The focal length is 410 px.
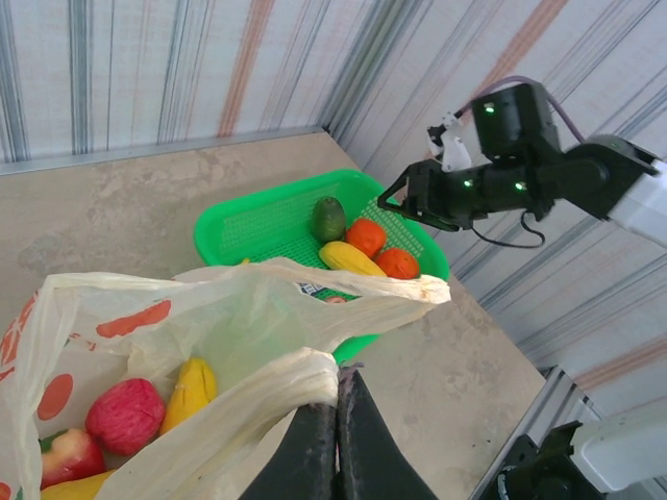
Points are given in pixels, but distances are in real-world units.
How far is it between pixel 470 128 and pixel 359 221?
30.5cm

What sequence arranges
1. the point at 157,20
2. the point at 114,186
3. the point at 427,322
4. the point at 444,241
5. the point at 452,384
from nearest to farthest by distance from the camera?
the point at 157,20 → the point at 114,186 → the point at 452,384 → the point at 427,322 → the point at 444,241

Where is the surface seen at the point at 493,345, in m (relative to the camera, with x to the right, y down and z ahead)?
(0.307, 0.183, 0.756)

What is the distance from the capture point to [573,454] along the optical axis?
18.40 inches

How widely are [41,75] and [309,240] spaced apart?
44.2 cm

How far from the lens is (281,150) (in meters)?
0.848

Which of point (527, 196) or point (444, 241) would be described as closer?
point (527, 196)

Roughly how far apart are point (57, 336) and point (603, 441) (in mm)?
541

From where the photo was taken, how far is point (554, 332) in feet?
2.578

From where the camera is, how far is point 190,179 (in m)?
0.685

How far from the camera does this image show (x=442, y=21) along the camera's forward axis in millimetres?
768

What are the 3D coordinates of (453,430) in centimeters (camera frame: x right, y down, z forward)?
(18.5, 27.3, 60.1)

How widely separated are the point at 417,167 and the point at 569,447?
0.381m

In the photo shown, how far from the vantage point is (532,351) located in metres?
0.828

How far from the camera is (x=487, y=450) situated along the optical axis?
604 mm

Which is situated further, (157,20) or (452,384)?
(452,384)

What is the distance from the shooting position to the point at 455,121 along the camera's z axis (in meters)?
0.493
